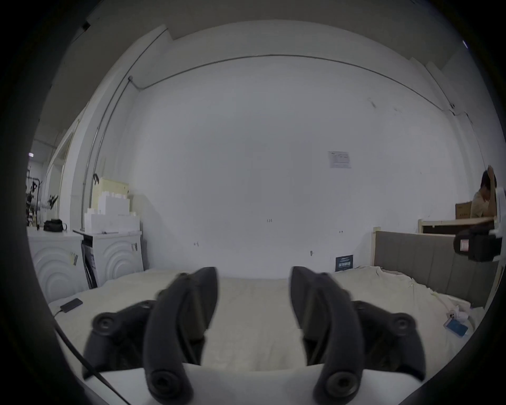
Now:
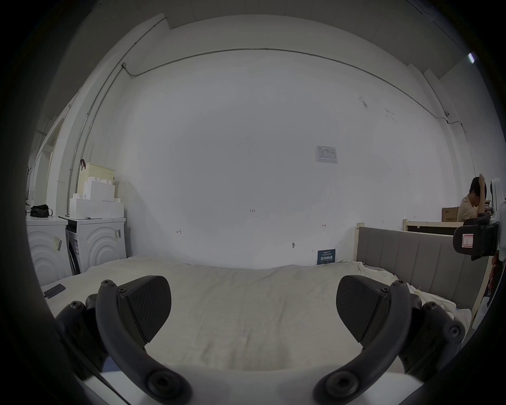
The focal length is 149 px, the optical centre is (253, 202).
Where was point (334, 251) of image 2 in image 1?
[351, 256]
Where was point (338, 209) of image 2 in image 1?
[354, 214]
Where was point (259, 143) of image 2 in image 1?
[272, 152]
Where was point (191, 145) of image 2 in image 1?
[205, 157]
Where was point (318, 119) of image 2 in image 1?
[328, 123]
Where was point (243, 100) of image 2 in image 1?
[253, 110]
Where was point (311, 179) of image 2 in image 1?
[326, 186]
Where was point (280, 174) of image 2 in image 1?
[295, 183]
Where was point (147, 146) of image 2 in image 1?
[159, 159]
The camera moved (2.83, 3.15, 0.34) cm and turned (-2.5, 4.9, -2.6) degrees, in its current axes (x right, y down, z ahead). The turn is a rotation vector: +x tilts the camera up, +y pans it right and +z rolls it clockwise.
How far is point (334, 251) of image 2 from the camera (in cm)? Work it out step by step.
Same point in image 1: (351, 256)
Lens distortion: too large to triangulate
Depth by eye ≈ 115.2 cm
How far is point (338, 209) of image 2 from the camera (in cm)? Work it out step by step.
Same point in image 1: (354, 214)
Lens distortion: too large to triangulate
Depth by eye ≈ 117.8 cm
